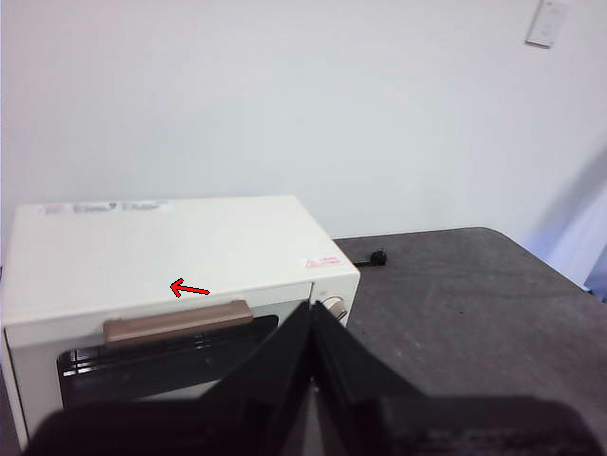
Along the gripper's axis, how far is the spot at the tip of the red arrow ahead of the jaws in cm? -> 27.3
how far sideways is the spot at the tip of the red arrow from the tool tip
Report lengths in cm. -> left: 13.7
